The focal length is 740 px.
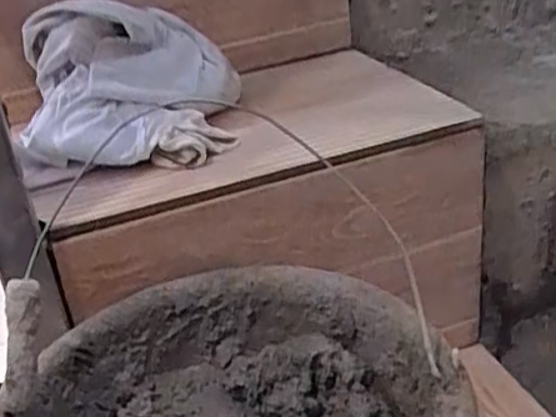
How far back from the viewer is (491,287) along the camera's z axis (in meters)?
0.732

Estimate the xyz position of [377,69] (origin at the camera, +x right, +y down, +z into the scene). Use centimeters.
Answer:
(10.3, -14.4, 77.0)

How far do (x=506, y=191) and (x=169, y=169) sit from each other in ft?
1.047

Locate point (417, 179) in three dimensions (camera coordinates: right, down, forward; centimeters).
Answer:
(11.6, -2.4, 61.7)

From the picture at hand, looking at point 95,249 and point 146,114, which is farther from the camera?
point 146,114

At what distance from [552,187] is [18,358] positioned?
1.717ft

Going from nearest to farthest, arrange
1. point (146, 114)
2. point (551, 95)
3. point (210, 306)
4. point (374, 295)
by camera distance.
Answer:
point (374, 295) → point (210, 306) → point (146, 114) → point (551, 95)

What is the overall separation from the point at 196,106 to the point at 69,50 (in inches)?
5.02

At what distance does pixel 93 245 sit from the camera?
1.748ft

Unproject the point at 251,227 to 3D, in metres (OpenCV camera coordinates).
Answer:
(-0.020, 0.015, 0.574)

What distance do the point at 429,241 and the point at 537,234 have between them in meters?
0.146

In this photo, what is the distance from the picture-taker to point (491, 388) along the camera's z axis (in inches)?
26.86

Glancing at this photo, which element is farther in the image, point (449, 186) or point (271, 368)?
point (449, 186)

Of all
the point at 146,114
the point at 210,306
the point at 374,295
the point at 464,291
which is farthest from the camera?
the point at 464,291

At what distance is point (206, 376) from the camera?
54.9 cm

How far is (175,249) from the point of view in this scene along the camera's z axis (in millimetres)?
555

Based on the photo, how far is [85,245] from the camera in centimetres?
53.1

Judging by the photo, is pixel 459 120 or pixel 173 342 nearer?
pixel 173 342

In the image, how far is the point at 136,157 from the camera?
589 mm

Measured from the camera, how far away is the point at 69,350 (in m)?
0.498

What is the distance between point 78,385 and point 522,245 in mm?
454

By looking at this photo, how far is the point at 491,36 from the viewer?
1000mm

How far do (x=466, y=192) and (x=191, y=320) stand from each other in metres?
0.254
